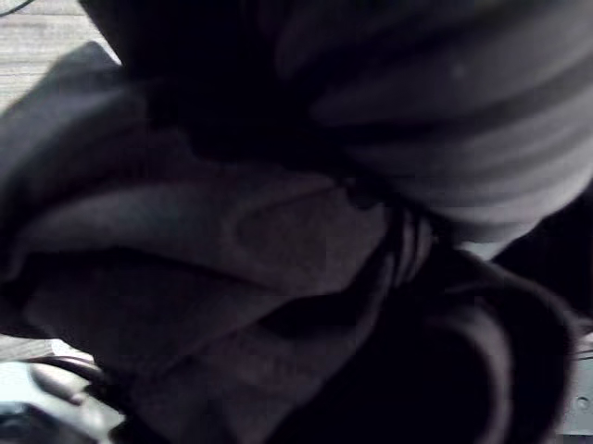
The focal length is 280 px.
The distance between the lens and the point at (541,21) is 4 centimetres.
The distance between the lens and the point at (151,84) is 8 centimetres.
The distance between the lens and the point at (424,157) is 7 centimetres.
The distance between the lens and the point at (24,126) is 8 centimetres.
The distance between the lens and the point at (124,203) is 7 centimetres.
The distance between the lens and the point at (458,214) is 8 centimetres.
